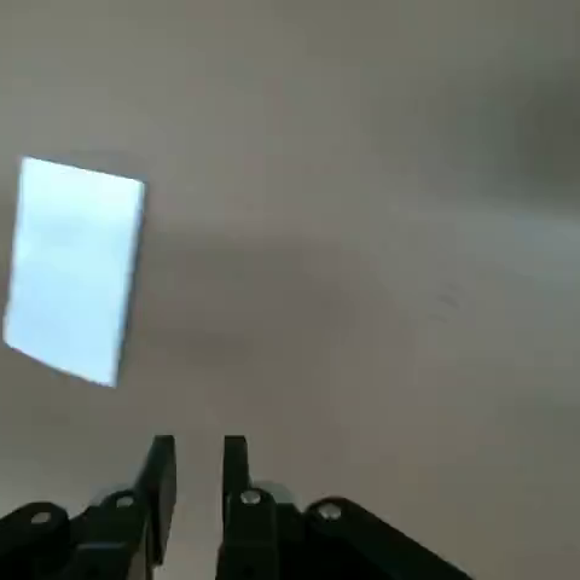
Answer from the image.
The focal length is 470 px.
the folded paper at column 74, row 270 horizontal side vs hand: left
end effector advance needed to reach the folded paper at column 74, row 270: 0.349 meters
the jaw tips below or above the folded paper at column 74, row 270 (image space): below
